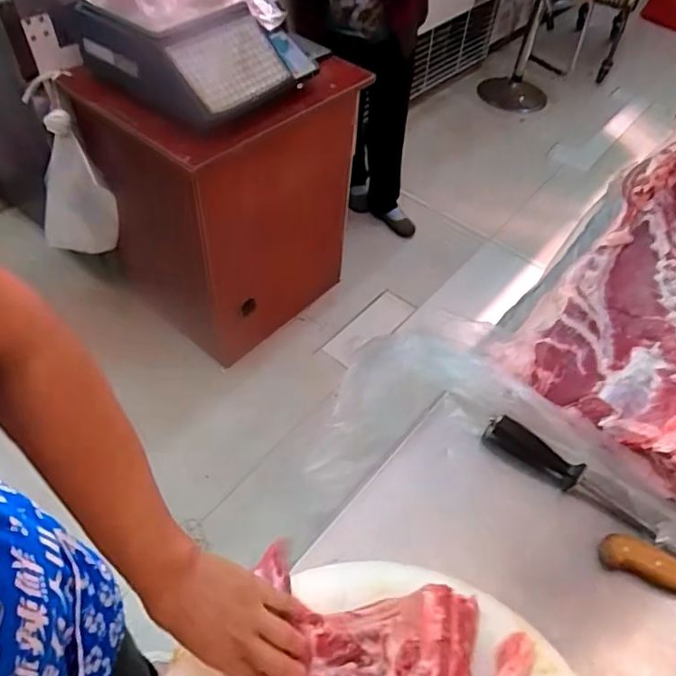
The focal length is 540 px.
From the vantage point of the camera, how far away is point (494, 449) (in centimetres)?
75.8

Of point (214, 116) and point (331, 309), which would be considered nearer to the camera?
point (214, 116)

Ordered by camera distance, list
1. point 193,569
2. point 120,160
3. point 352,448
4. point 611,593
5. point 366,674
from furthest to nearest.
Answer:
1. point 120,160
2. point 352,448
3. point 611,593
4. point 366,674
5. point 193,569

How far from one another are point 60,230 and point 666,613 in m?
1.71

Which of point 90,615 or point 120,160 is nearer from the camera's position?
point 90,615

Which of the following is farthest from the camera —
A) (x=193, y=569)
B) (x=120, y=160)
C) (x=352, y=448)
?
(x=120, y=160)

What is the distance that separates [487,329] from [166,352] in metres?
1.19

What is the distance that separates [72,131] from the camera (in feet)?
4.51

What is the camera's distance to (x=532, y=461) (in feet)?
2.41

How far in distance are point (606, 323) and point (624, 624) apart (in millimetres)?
413

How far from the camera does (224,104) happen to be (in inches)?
45.69

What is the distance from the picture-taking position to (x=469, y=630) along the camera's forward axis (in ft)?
1.68

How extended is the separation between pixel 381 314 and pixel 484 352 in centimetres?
117.1

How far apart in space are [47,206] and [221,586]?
4.875ft

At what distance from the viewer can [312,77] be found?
131.5 centimetres

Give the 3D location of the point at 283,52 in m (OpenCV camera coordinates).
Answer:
(-0.132, -0.688, 1.304)

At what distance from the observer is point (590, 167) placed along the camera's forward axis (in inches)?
97.32

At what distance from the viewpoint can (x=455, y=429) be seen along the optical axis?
2.526ft

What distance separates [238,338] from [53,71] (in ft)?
2.77

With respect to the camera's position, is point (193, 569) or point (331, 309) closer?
point (193, 569)

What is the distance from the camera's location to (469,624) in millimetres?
516

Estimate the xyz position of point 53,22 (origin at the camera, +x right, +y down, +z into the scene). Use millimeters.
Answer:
(-677, -753, 1294)

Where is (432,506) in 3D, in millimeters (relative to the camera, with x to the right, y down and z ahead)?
(126, 225, 725)
